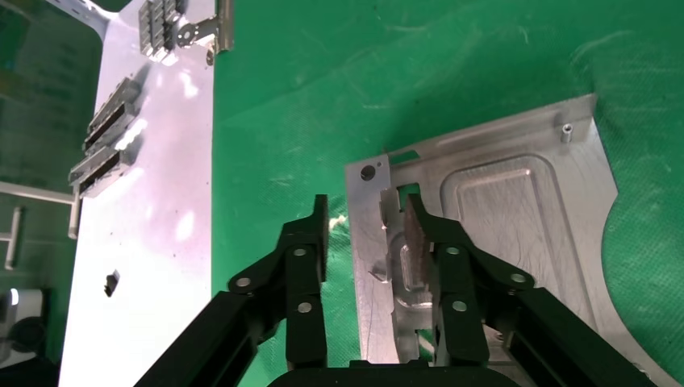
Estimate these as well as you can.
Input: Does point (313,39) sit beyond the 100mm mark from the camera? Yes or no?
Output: Yes
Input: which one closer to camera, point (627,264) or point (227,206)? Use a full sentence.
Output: In the depth comparison of point (627,264) and point (227,206), the closer one is point (627,264).
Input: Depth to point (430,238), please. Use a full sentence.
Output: From the lens, point (430,238) is about 124mm away.
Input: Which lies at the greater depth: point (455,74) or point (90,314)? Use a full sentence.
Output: Comparing how far point (455,74) and point (90,314) are from the camera, the farther is point (90,314).
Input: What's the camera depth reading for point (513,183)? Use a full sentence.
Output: In camera coordinates, point (513,183) has a depth of 159mm.
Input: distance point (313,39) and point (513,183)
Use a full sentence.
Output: The segment joining point (313,39) and point (513,183) has a length of 168mm.
